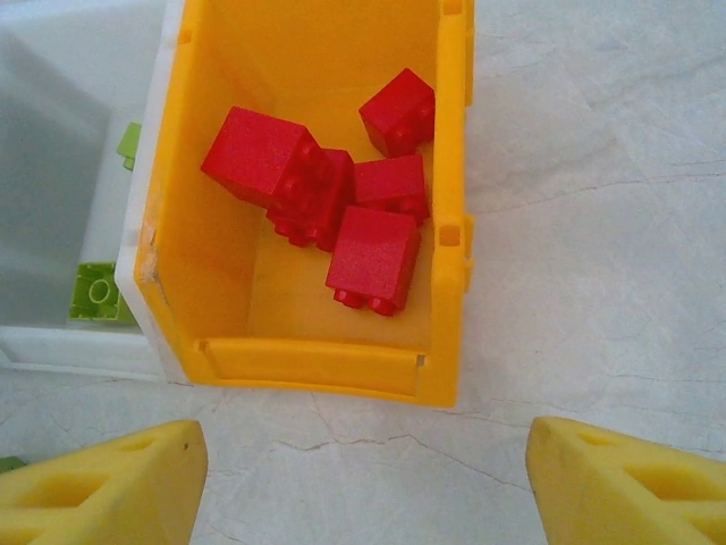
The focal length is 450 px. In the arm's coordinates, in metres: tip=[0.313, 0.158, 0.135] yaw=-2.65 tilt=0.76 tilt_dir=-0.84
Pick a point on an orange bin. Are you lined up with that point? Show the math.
Orange bin: at (323, 369)
Where the gripper would land, going straight down: (421, 417)
Offset right in the picture ≈ -0.035 m
Offset up in the picture ≈ 0.020 m
Picture right, in the arm's axes = (cos(yaw), sin(yaw)) = (cos(-2.65), sin(-2.65)) = (-0.882, -0.472)
Picture up, in the arm's axes = (-sin(yaw), cos(yaw)) = (0.472, -0.882)
Move = offset right × picture right + offset up × picture up = -0.035 × (-0.882, -0.472) + 0.020 × (0.472, -0.882) = (0.040, -0.001) m
Target = tip + move = (0.313, 0.158) + (0.040, -0.001) = (0.353, 0.157) m
Length of the move = √(0.040² + (-0.001)²) = 0.040 m
Lined up (within 0.02 m)? 0.040 ≥ 0.02, so no
